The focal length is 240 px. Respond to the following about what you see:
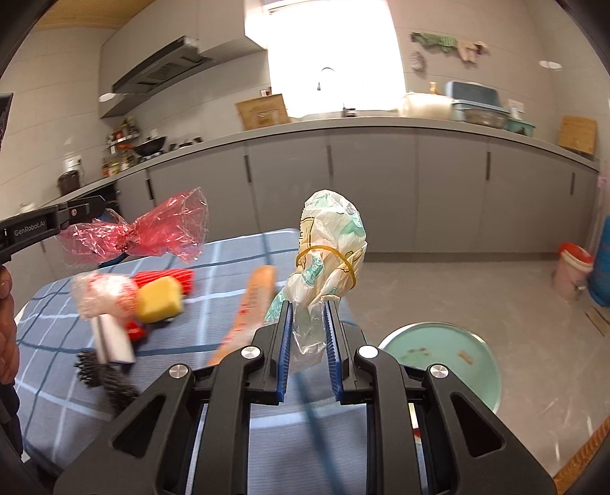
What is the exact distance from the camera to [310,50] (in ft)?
4.03

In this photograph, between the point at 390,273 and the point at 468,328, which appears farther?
the point at 390,273

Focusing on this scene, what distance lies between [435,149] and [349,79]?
85.6 centimetres

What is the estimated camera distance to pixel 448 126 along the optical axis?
83.8 centimetres

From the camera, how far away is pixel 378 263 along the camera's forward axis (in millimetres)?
1281

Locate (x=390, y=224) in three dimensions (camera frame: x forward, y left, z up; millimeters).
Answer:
(1151, -437, 131)

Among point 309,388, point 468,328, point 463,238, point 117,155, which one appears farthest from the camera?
point 117,155

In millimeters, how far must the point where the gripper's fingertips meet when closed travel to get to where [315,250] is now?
41

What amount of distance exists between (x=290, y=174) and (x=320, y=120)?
0.31 meters

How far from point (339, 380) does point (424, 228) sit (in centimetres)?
122.4

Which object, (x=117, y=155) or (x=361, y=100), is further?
(x=117, y=155)

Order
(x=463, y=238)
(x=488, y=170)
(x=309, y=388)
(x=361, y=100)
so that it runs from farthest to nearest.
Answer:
1. (x=361, y=100)
2. (x=463, y=238)
3. (x=488, y=170)
4. (x=309, y=388)

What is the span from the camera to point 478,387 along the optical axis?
264 mm

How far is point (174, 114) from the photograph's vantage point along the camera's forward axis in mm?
1631

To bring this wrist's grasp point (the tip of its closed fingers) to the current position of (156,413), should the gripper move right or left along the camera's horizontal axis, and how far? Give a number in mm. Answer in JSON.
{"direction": "left", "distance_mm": 45}

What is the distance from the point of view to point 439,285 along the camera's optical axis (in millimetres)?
1036

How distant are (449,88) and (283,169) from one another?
1.20 meters

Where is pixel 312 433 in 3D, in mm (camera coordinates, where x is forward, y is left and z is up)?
(145, -5, -145)

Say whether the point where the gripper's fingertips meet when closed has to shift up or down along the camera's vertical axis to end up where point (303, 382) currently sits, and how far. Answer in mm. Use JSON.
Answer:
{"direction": "down", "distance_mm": 86}

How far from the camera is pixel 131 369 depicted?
0.20 meters

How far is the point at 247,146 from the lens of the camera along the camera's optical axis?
1.11 m

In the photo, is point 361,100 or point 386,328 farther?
point 361,100

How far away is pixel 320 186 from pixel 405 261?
24.49 inches

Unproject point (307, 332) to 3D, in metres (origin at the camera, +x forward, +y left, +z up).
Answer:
(0.115, -0.001, -0.042)

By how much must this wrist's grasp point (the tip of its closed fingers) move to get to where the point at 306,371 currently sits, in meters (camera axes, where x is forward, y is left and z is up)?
(0.077, 0.000, -0.080)

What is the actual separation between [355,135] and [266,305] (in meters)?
0.98

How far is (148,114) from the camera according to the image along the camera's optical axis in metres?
1.65
